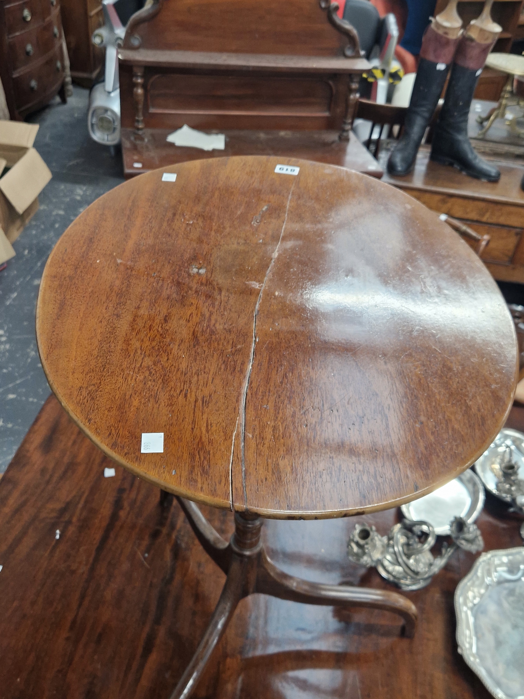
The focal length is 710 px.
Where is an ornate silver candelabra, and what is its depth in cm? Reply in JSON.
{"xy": [409, 549], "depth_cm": 119.2}
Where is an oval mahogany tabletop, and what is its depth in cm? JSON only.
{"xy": [277, 338], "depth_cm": 90.7}
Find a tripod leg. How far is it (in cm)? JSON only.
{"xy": [332, 594], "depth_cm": 110.6}
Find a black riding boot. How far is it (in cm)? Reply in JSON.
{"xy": [422, 98], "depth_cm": 175.6}
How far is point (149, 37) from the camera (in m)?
1.675
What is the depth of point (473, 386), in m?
0.870
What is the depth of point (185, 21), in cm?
167.6
